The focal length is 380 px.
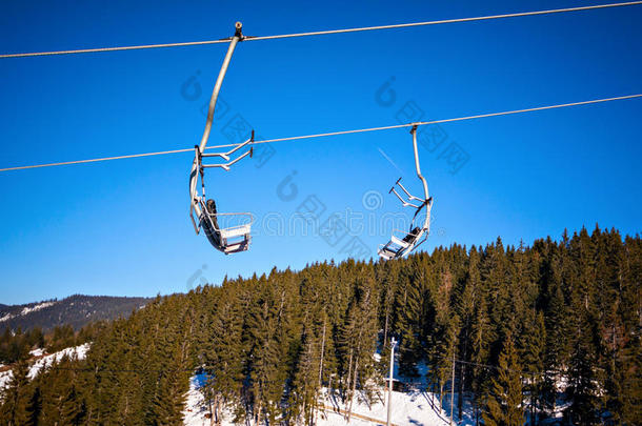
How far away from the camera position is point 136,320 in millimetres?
69375

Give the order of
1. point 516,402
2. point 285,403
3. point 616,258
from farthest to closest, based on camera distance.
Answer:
point 616,258, point 285,403, point 516,402

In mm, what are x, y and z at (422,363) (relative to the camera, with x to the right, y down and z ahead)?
(17839, 26435, 67562)

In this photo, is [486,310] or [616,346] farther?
[486,310]

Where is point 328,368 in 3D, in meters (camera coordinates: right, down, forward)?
(1.08, 21.40, 52.84)

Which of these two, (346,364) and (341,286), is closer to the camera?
(346,364)

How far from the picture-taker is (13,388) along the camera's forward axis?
42.3 metres

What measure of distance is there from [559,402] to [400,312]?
28.4m

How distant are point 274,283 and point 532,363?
110 feet

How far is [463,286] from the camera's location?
63.7 meters

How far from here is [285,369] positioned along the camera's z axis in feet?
154

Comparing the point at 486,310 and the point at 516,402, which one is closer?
the point at 516,402

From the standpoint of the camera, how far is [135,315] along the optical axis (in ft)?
240

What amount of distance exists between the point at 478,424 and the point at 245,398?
2948cm

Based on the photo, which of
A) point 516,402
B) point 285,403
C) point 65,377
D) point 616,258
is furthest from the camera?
point 616,258

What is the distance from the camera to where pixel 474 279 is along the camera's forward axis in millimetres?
60000

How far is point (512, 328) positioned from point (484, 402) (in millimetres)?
8914

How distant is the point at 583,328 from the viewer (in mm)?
40875

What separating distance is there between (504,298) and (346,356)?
77.4 ft

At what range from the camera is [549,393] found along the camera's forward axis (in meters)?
41.6

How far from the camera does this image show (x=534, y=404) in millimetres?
40312

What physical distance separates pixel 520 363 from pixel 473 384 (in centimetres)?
688

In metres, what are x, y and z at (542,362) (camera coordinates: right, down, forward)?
(23.79, 16.05, 41.31)
